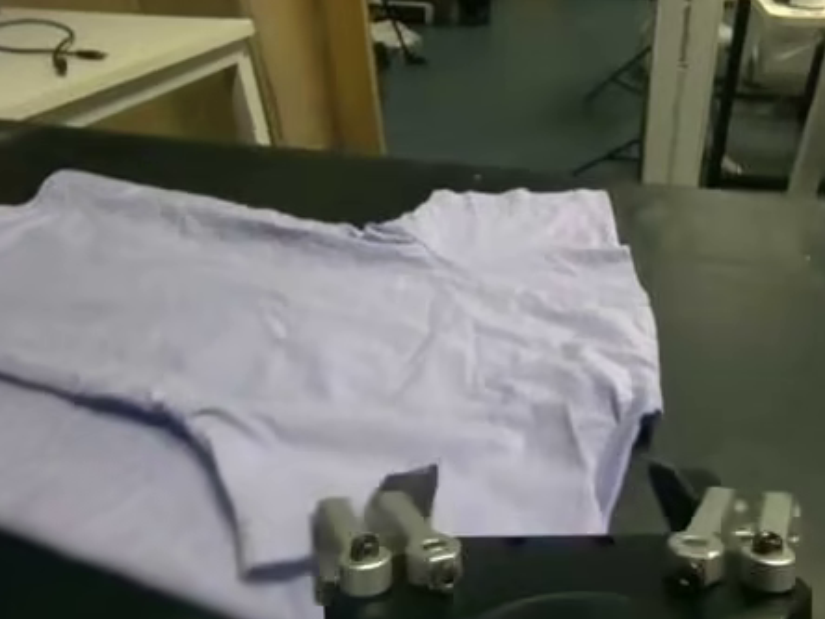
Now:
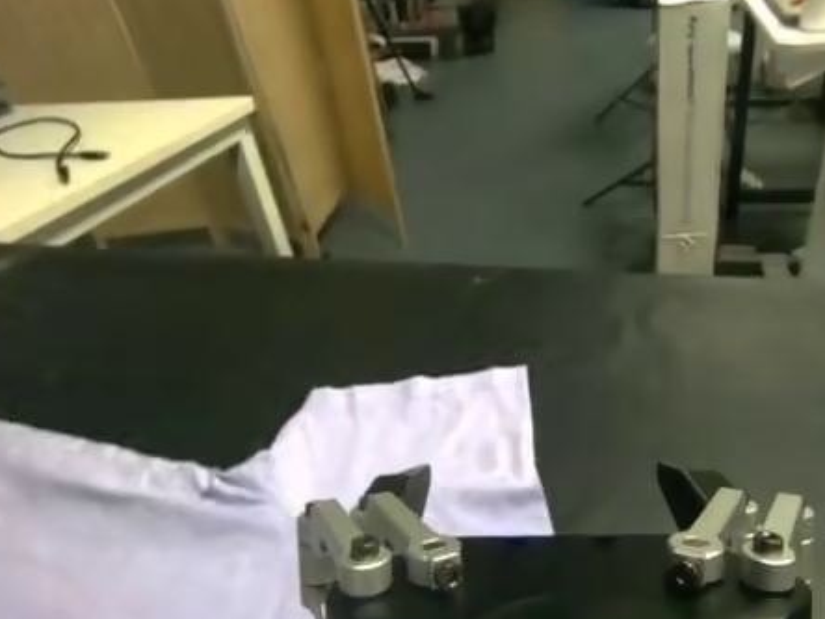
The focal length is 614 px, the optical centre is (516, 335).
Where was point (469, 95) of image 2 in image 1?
[461, 64]
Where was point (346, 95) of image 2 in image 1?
[341, 47]
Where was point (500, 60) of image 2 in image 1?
[495, 33]
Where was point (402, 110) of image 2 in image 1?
[394, 72]
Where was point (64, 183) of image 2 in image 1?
[61, 75]
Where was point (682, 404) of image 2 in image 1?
[662, 275]
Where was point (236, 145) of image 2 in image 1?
[233, 68]
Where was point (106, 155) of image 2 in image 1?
[104, 55]
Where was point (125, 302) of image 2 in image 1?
[134, 173]
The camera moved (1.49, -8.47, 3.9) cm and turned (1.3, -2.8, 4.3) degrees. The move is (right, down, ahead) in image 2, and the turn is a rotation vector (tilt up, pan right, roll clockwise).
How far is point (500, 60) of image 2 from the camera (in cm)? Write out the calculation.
Match in image 1: (495, 33)
Lens distortion: small
Corrected for the turn = (495, 33) rotated by (-1.3, 2.8, -4.3) degrees = (503, 52)
Disparity in y = 52 − 60 = -8 px, too small to triangulate
Depth ≈ 447.4 cm
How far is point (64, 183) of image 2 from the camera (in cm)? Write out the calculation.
Match in image 1: (61, 75)
Lens distortion: small
Corrected for the turn = (61, 75) rotated by (-1.3, 2.8, -4.3) degrees = (93, 132)
Disparity in y = 132 − 183 = -51 px
Pixels from centre = 132 − 335 = -203 px
Depth = (focal length × move down − pixels from centre × move ahead) ÷ disparity = (614 × (-8.47) − (-203) × 3.9) ÷ (-51) = (-5200.58 − (-791.7)) ÷ (-51) = -4408.88 ÷ (-51) = 86.4 cm
